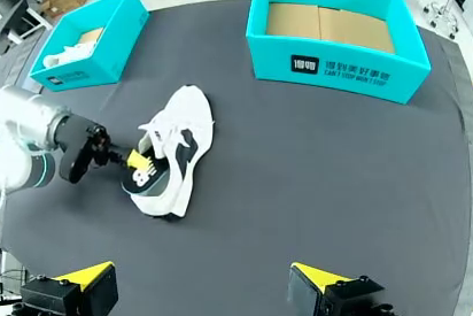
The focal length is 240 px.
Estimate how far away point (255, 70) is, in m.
0.483
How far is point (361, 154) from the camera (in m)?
0.407
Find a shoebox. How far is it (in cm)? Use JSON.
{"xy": [332, 29], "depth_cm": 47.2}
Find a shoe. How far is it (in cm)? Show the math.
Location: (179, 132)
Edges: (142, 139), (197, 160)
Size in the image = √((197 - 142)² + (160 - 139)²) = 59 px
Physical size ≈ 11.8 cm
Depth = focal length · physical size / size in the image = 240 · 11.8 / 59 = 48.0 cm
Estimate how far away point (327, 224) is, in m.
0.403
